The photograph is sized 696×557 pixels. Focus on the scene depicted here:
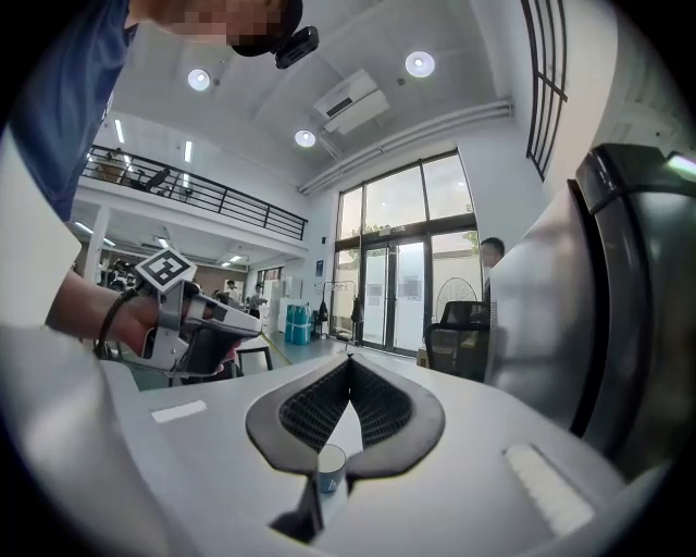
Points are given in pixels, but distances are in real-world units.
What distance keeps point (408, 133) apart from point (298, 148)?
3191 mm

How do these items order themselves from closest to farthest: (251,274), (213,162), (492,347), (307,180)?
1. (492,347)
2. (213,162)
3. (307,180)
4. (251,274)

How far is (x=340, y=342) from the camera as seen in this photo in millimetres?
3945

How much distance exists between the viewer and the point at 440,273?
9.377ft

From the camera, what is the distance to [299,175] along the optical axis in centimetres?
484.0

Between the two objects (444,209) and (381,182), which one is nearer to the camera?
(444,209)

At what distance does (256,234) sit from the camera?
4035 mm

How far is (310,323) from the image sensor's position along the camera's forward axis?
3881 millimetres

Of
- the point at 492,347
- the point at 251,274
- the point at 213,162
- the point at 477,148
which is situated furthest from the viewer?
the point at 251,274

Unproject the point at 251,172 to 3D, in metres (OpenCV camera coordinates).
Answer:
(-2.842, -2.989, 3.922)

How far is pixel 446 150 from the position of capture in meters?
2.94

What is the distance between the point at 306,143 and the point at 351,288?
4045 millimetres

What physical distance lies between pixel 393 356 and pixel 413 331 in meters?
0.66

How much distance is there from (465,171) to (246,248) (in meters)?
6.22

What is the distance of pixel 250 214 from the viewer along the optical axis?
397.3 cm

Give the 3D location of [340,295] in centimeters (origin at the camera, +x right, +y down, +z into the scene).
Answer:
(-22.1, 52.6, 422.3)

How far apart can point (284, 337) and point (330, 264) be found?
7.623 feet

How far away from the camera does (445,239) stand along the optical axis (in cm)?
288.9

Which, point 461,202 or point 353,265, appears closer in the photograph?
point 461,202

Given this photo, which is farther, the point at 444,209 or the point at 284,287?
the point at 284,287

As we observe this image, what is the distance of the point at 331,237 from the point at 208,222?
126.65 inches

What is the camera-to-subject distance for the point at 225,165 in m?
3.38

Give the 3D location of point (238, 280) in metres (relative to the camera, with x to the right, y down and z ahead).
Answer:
(-4.952, 0.227, 6.554)
